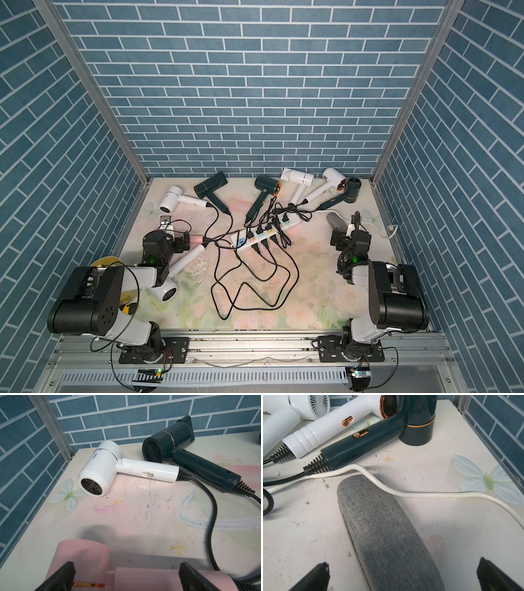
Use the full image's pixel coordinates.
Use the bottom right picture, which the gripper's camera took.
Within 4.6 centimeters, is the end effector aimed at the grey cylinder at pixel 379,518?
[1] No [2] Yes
2
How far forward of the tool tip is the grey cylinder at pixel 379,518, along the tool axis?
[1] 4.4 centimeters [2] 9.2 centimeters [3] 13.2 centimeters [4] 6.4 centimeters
4
